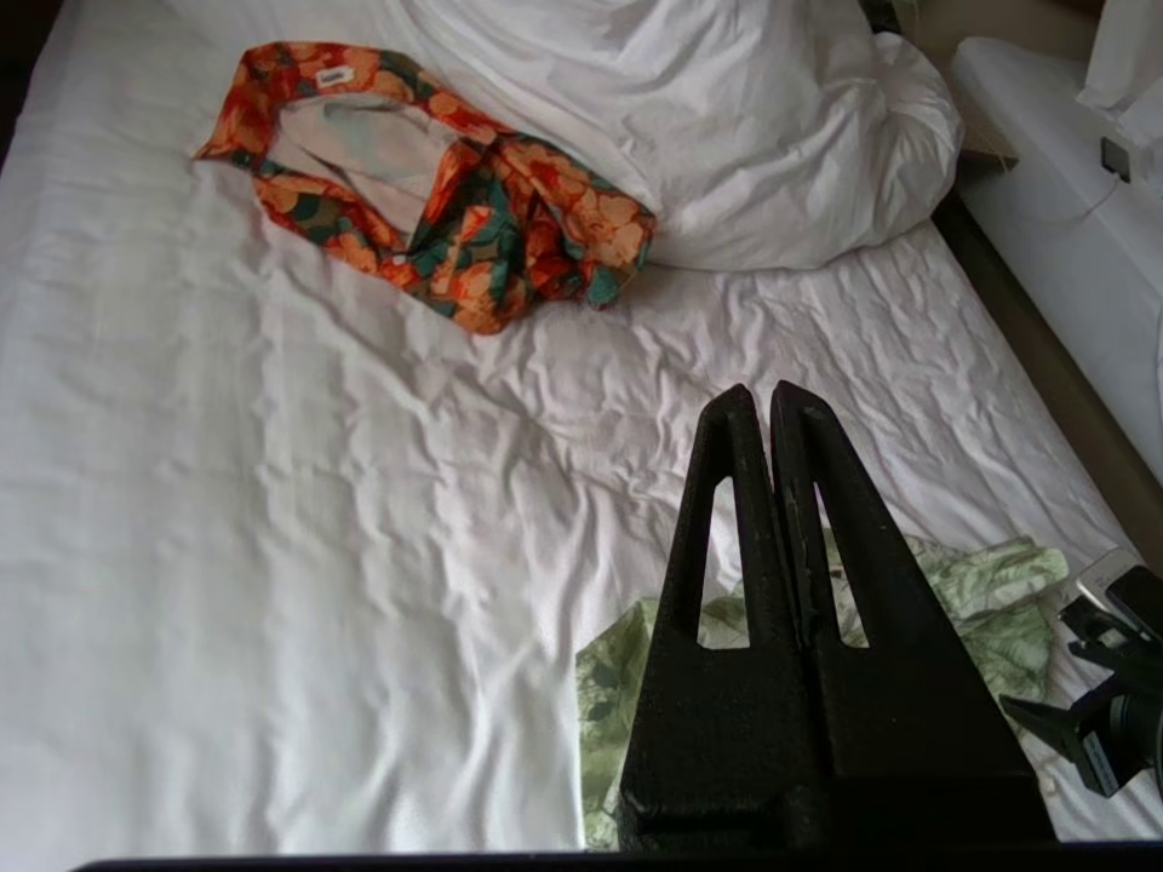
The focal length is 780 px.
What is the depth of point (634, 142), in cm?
84.6
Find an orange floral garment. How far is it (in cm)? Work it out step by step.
Position in the image: (533, 234)
Endpoints: (235, 78), (616, 297)
Size in pixels = sqrt((616 - 235)^2 + (297 - 78)^2) = 439 px
Actual size: about 44.7 cm
Depth = focal length * actual size / size in pixels = 780 * 44.7 / 439 = 79.4 cm
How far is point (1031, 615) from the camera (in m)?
0.749
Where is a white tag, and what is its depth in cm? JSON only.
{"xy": [339, 74], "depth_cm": 79.6}
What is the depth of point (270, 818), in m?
0.484
